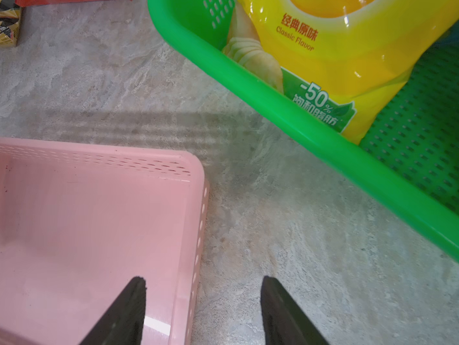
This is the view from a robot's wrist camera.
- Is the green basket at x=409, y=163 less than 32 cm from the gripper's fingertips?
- yes
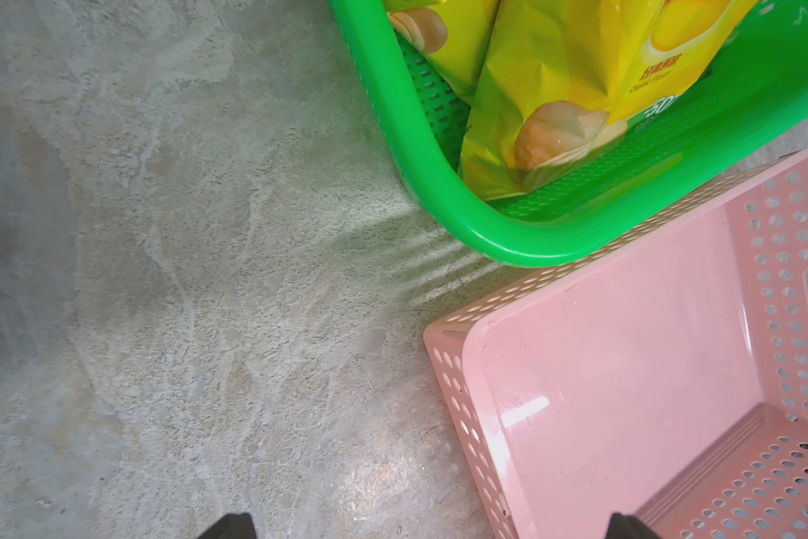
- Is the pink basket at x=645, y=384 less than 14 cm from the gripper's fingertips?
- no
